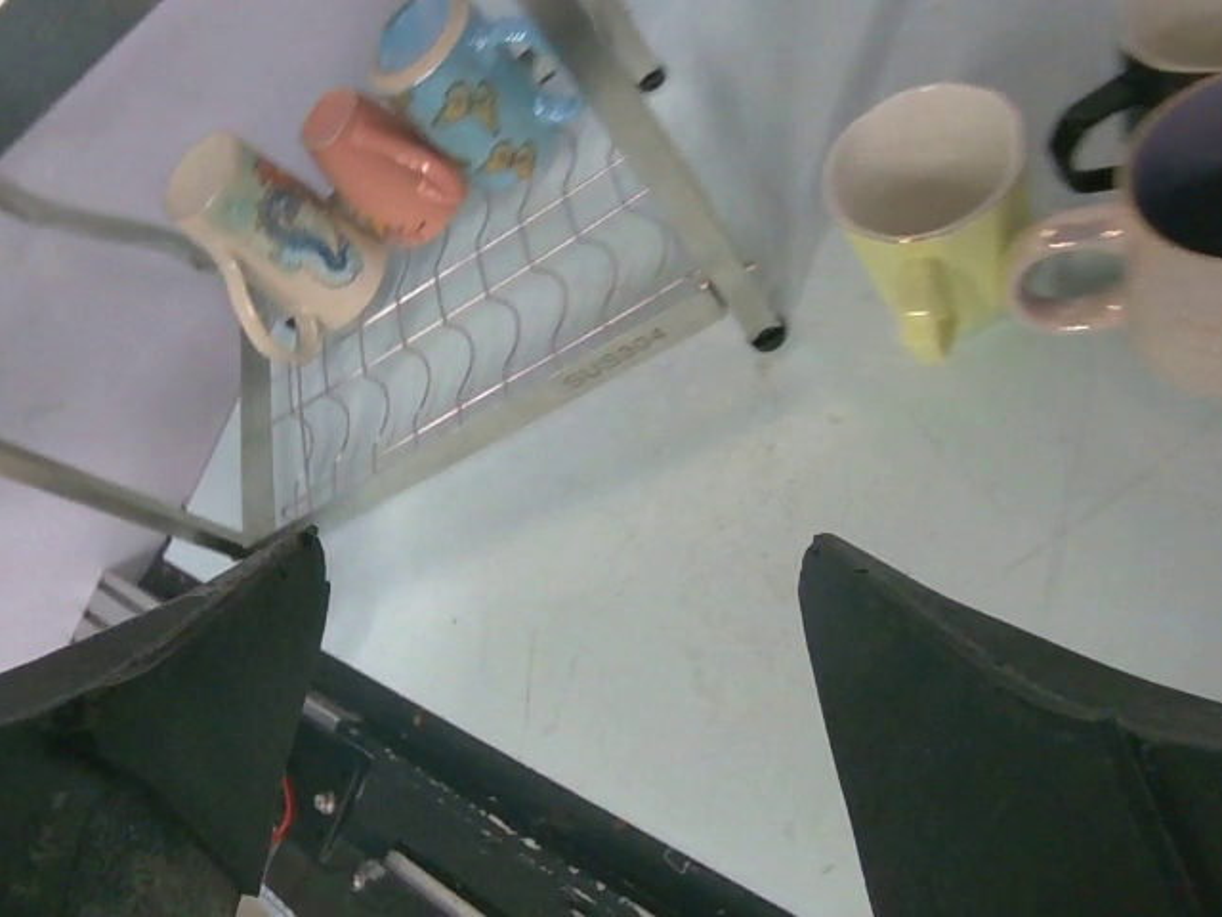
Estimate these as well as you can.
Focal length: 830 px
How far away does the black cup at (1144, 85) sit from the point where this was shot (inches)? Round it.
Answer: 13 in, roughly.
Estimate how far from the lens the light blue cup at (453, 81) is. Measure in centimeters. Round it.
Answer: Maybe 52 cm.
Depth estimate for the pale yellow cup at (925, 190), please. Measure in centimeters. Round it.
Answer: 39 cm, roughly.
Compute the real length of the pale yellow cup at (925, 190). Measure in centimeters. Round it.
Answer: I'd put the pale yellow cup at (925, 190) at 11 cm.
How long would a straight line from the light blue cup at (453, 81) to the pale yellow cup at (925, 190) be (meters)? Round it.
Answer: 0.29 m or so.
